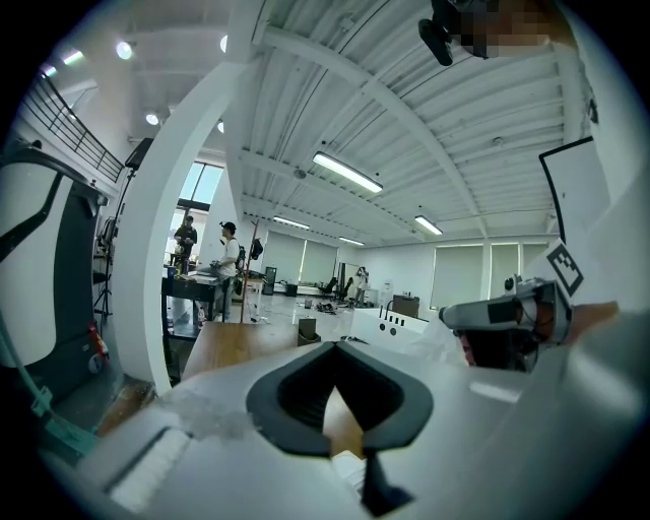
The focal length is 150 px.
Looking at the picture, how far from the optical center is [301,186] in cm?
309.6

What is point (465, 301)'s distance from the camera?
3.355m

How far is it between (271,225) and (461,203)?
5.263 meters

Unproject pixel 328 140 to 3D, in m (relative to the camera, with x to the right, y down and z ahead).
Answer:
(-0.006, -1.691, 1.776)

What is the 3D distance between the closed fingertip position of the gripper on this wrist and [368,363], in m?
0.039

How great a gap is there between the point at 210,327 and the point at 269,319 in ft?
8.028

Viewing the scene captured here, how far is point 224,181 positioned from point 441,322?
687.4cm

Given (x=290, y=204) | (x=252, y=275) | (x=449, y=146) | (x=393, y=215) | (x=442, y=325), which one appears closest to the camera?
(x=442, y=325)

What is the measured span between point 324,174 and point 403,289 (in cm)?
424.2

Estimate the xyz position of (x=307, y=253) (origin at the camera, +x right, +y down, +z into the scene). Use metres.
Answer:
(-0.736, -0.338, 5.134)

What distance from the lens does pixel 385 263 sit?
5.340 meters

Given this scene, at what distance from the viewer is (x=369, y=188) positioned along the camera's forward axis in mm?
2238

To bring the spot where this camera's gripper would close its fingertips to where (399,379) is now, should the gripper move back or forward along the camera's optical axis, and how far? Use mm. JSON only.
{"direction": "back", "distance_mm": 51}

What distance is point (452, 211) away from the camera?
108.17 inches

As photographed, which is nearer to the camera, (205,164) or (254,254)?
(254,254)

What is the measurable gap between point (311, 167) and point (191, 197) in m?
5.428

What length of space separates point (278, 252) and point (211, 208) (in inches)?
120.18

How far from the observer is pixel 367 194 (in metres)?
2.974

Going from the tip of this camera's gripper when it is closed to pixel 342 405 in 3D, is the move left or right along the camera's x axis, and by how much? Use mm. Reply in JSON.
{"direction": "right", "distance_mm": 30}

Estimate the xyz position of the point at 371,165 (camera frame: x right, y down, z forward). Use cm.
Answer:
(66.1, -154.4, 211.4)

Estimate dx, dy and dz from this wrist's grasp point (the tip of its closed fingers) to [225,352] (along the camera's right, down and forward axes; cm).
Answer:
(-40.2, 29.0, 36.3)

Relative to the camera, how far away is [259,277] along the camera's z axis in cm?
324.5

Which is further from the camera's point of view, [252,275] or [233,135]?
[252,275]

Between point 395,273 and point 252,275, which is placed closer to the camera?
point 252,275

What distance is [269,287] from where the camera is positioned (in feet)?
16.455

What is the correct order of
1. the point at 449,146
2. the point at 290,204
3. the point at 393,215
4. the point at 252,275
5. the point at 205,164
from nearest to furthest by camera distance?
the point at 449,146, the point at 252,275, the point at 393,215, the point at 290,204, the point at 205,164

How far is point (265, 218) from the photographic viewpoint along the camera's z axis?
4937mm
